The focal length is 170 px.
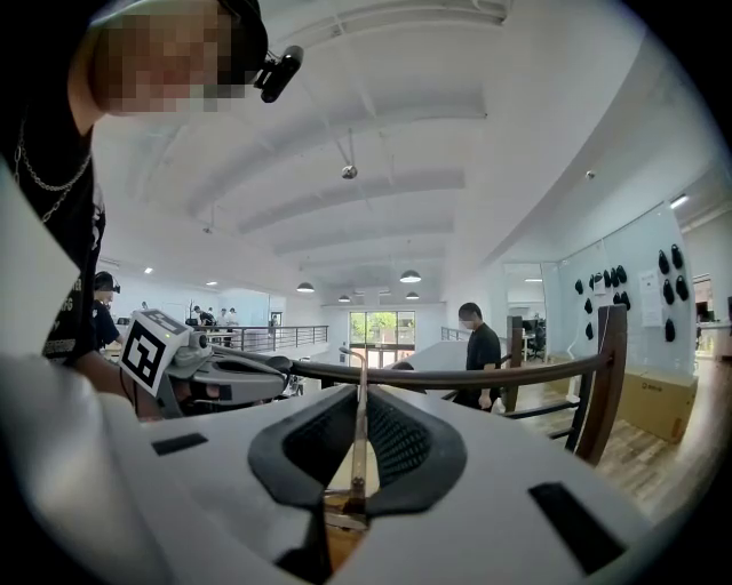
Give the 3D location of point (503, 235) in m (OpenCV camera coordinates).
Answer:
(1.552, -0.697, 1.594)

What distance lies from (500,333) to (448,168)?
2900 mm

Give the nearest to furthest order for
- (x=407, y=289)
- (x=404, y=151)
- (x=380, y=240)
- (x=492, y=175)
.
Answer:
(x=492, y=175) < (x=404, y=151) < (x=380, y=240) < (x=407, y=289)

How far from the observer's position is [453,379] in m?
0.639

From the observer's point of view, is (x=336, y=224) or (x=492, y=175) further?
(x=336, y=224)

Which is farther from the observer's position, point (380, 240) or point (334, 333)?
point (334, 333)

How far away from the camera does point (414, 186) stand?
2.751 meters

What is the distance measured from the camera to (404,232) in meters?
4.111

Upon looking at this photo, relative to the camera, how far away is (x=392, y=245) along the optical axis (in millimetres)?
4584

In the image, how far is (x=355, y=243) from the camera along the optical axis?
4.517m

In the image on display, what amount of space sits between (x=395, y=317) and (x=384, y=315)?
1.199 feet

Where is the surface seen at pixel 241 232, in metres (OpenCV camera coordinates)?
(-3.381, -1.767, 3.942)

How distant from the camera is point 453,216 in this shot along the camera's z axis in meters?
3.507

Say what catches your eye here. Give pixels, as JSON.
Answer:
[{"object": "glasses", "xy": [359, 457]}]

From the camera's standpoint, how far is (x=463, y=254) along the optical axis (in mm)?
3227

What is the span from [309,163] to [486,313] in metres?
3.942

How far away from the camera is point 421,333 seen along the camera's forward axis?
585.2 cm

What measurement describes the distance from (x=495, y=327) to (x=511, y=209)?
78.61 inches
